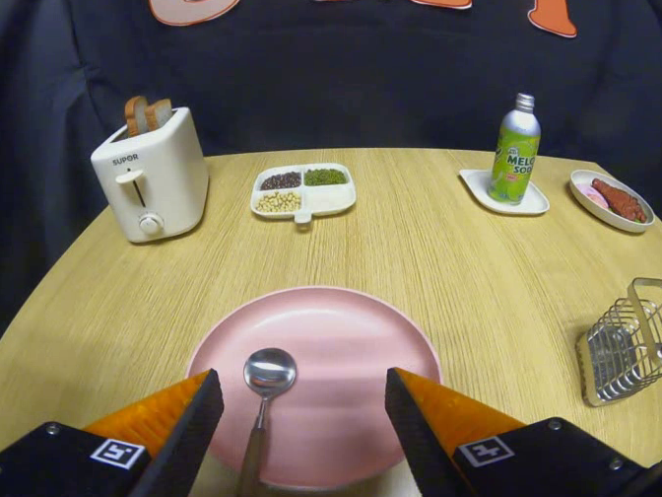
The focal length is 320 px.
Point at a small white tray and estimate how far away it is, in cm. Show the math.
Position in the image: (325, 197)
Edges: (250, 197), (355, 190)
Size in the image = sqrt((355 - 250)^2 + (197 - 190)^2) = 105 px
Physical size ≈ 15.8 cm
Depth = focal length * physical size / size in the image = 320 * 15.8 / 105 = 48.2 cm
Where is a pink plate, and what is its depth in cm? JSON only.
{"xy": [348, 335], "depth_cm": 28.0}
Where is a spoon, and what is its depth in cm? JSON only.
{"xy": [269, 365], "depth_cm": 25.3}
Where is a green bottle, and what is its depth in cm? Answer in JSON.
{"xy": [518, 128], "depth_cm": 34.8}
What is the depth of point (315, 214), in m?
0.43
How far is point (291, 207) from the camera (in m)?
0.45
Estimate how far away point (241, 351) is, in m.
0.27
